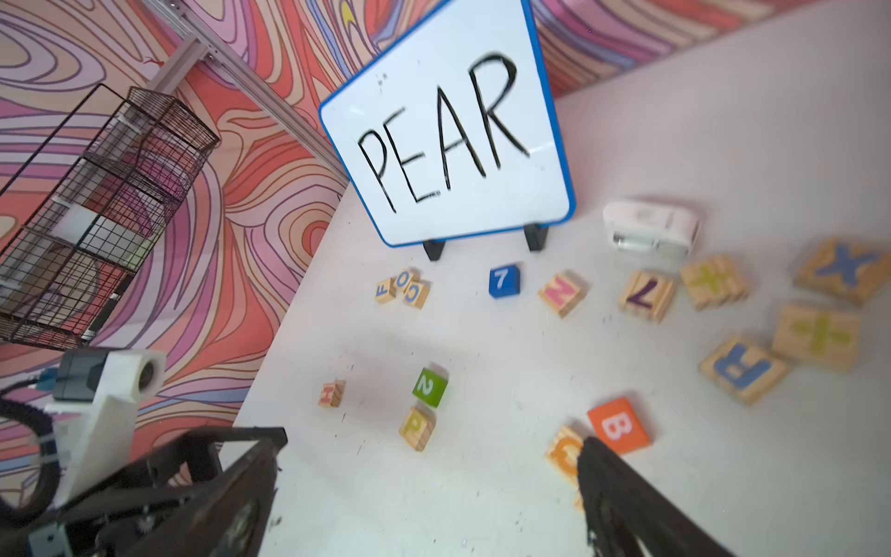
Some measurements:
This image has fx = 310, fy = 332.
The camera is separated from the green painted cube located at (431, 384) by 0.344 meters.
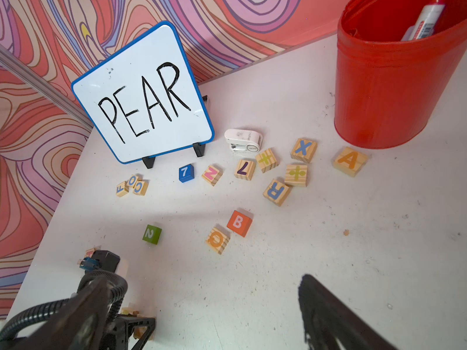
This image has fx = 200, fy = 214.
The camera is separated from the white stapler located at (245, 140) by 0.364 meters.
